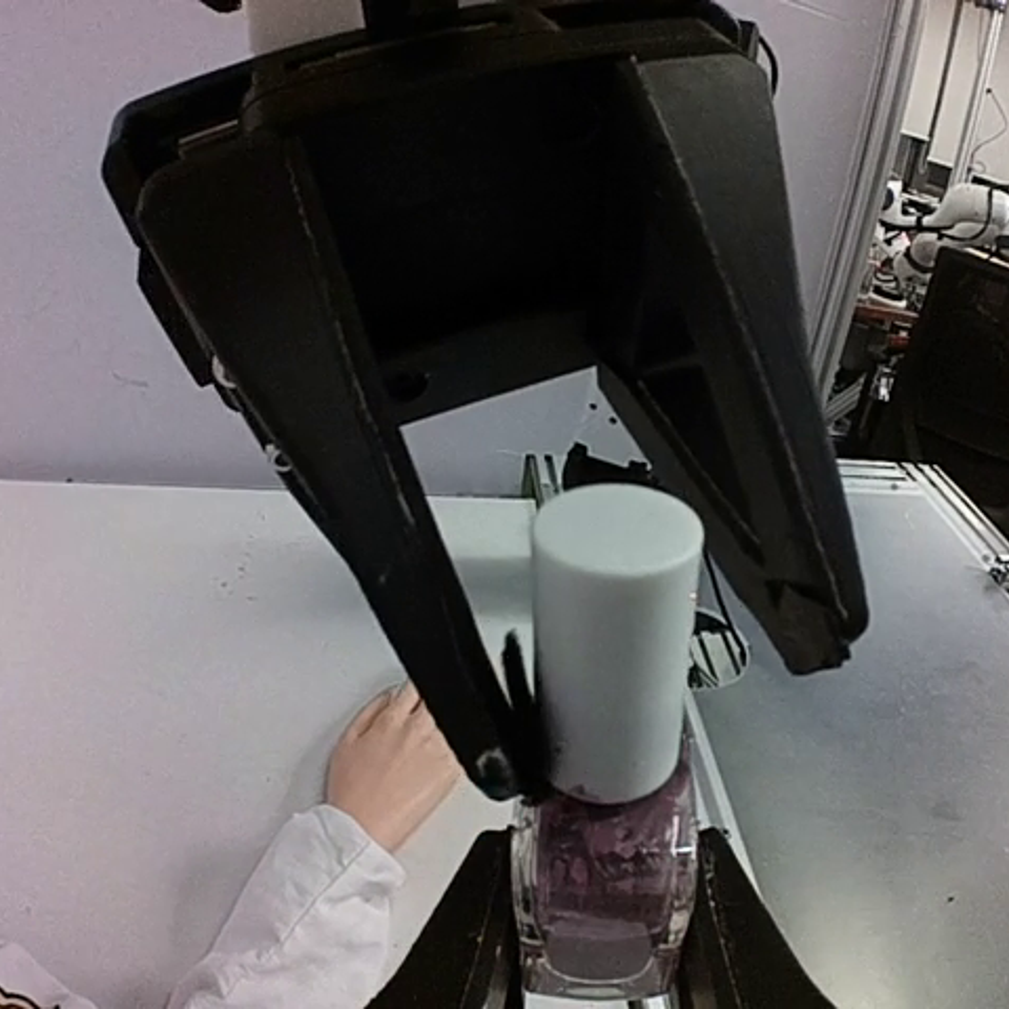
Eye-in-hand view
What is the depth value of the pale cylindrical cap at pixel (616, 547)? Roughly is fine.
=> Approximately 6 cm
